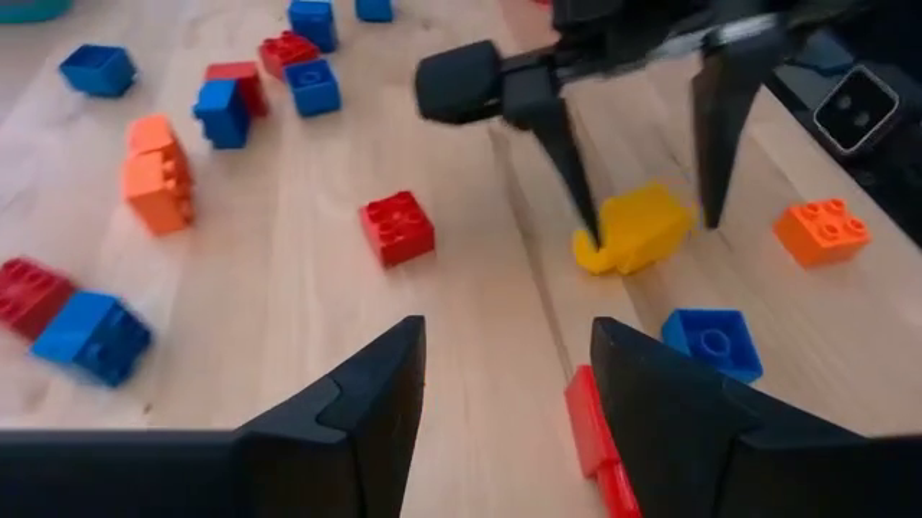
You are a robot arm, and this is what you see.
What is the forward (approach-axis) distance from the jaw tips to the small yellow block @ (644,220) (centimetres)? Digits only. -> 13.5
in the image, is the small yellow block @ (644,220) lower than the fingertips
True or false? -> false
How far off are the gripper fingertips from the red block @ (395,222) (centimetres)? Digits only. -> 15.2
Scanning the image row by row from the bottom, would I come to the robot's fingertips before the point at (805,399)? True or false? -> false
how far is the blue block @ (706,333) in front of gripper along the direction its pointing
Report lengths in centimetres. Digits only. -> 9.3
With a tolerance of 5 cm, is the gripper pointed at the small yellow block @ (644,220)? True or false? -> false
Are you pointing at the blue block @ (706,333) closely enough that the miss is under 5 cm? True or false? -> false
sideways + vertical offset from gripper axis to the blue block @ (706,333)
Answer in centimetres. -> 10.0 right, then 4.7 down
